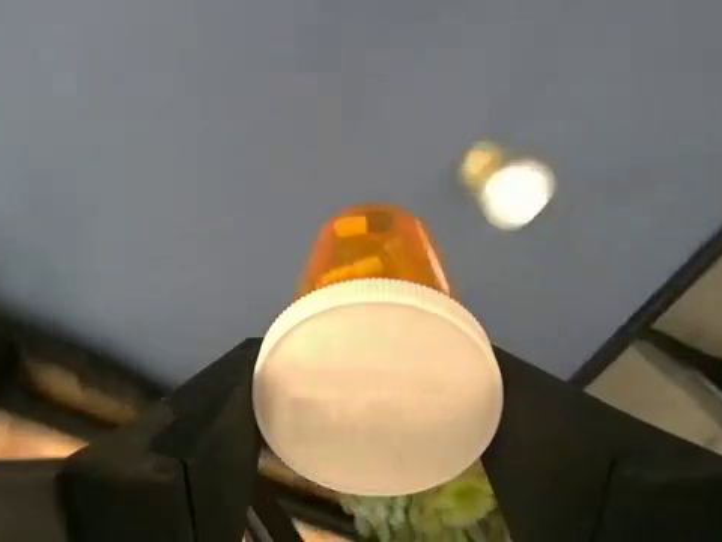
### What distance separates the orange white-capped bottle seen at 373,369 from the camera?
~8.3 cm.

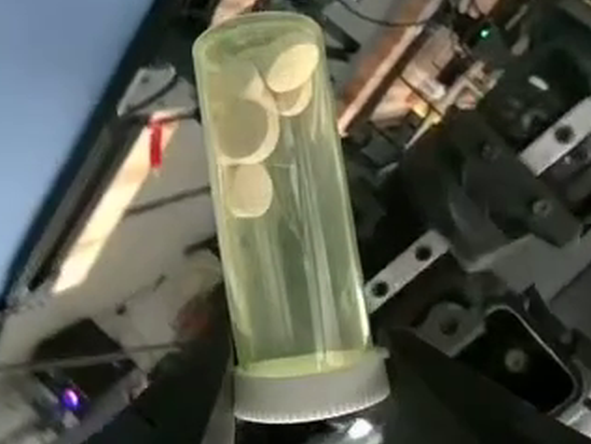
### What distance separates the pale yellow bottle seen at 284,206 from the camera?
~9.6 cm.

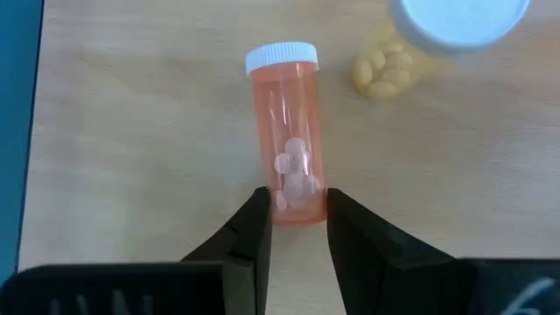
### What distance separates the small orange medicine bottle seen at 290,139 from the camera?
~10.2 cm.

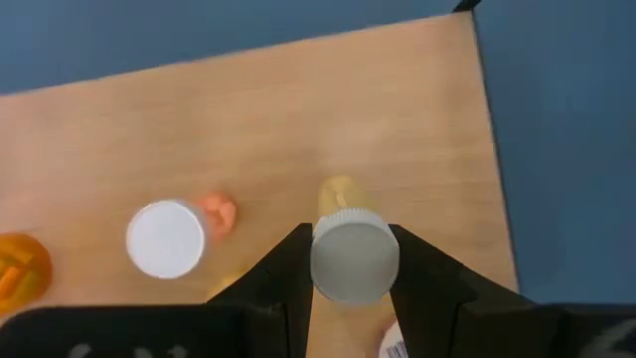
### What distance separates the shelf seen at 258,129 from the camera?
~16.8 cm.

